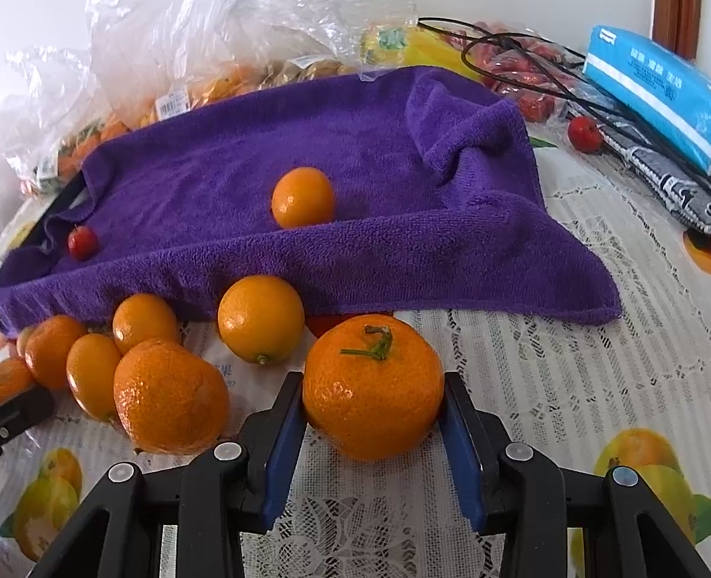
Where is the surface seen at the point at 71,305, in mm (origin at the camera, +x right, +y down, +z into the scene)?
(-155, 9, 154)

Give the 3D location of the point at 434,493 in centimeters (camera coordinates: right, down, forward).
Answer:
(2.4, 6.5, 10.1)

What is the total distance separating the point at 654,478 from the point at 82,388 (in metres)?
0.22

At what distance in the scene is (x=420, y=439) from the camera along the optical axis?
100mm

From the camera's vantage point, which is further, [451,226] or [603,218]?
[603,218]

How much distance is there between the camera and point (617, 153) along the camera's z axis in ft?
0.65

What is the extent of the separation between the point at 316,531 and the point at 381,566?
0.02 m

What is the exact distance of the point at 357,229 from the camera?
0.426 feet

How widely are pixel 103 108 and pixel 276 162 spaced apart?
0.920 ft

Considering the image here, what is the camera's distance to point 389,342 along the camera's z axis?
0.338 feet

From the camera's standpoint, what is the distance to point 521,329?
0.436ft

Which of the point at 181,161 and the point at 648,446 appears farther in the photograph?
the point at 181,161

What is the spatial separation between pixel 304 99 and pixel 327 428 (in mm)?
264

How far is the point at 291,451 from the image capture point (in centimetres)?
8.9

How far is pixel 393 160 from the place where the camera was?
215 millimetres

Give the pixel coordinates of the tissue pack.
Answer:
(670, 97)

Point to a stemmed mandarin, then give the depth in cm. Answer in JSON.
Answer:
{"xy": [374, 387], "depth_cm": 9.5}

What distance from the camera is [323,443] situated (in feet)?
0.39
